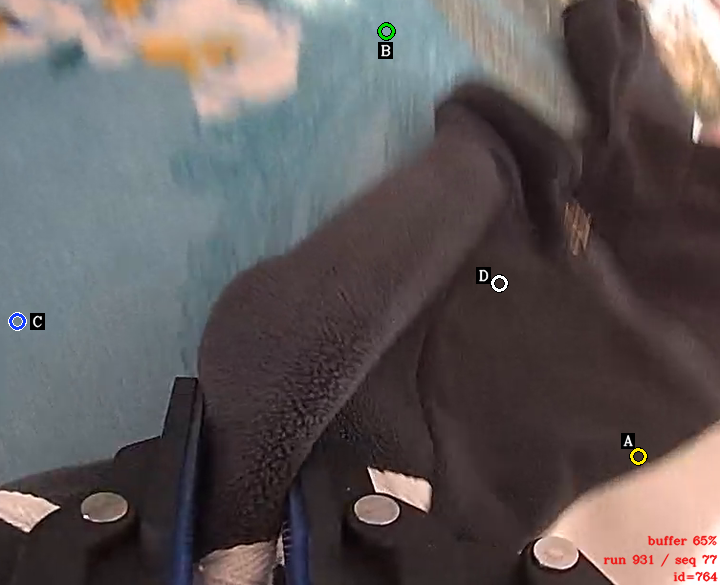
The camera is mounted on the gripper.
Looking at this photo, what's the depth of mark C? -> 19.5 centimetres
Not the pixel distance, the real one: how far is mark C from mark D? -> 19.4 centimetres
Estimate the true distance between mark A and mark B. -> 30.0 centimetres
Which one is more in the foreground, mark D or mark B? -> mark D
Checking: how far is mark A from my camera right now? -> 23.9 centimetres
